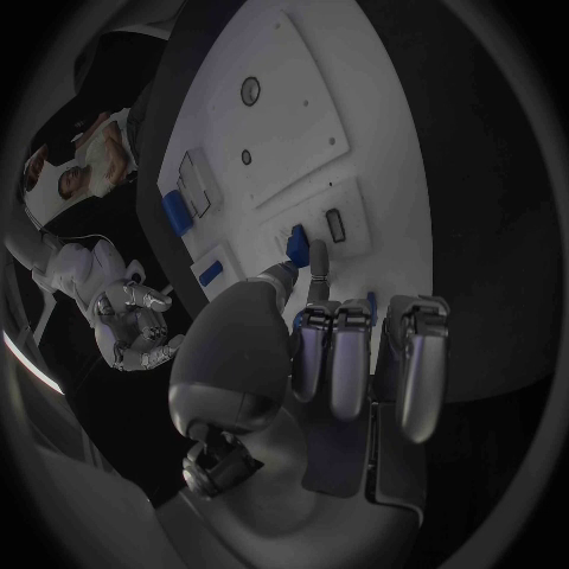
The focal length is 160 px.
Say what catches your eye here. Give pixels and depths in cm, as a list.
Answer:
- short blue peg [298,248]: 13.3 cm

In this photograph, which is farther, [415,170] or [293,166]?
[293,166]

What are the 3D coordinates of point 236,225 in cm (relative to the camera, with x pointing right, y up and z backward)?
(-6.6, 6.2, -19.9)

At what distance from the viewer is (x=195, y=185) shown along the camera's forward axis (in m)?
0.176

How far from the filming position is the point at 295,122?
101 millimetres

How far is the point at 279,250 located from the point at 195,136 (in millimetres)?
171

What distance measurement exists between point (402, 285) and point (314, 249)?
8.8 cm

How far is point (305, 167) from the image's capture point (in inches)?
4.59

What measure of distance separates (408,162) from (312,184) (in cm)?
7.9

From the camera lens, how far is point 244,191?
0.157 meters

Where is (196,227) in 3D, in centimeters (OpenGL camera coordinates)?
(-15.8, 8.2, -24.7)

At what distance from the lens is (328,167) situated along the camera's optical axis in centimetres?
11.5

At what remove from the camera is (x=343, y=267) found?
153mm

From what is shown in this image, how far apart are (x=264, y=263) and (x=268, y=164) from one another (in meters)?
0.097

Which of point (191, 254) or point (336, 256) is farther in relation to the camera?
point (191, 254)

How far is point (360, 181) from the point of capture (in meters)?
0.108

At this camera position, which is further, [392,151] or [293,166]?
[293,166]

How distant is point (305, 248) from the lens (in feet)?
0.468
